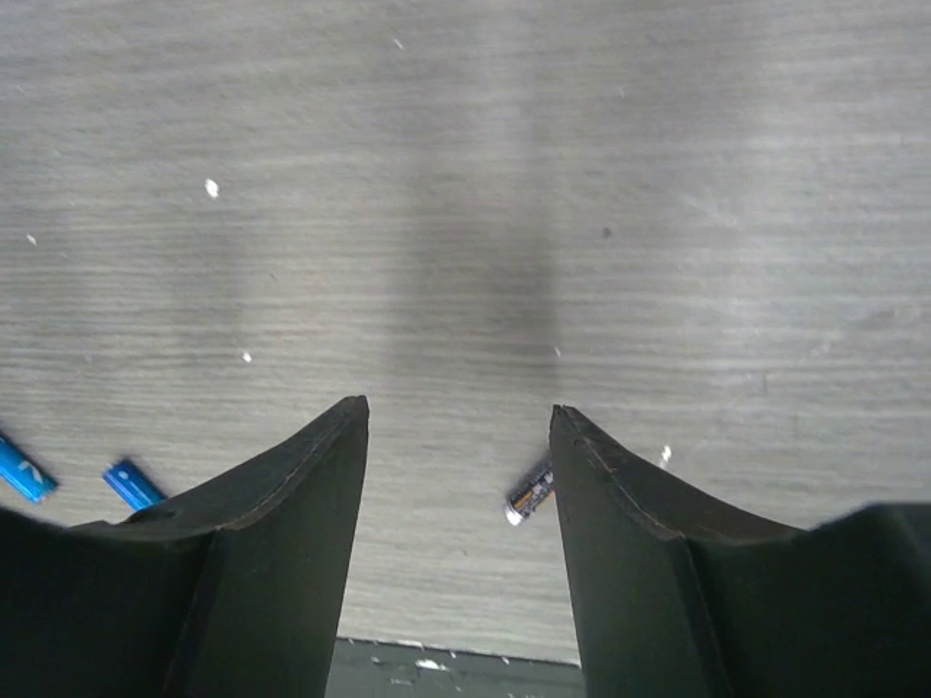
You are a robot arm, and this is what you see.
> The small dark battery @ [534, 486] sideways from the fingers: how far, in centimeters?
2.7 centimeters to the right
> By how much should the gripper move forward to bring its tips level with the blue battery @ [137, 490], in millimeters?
22 millimeters
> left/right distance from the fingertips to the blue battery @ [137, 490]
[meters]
0.134 meters to the left
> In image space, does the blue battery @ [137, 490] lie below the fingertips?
yes
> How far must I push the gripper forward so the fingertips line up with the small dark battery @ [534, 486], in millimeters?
14 millimeters
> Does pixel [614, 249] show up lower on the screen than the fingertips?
no
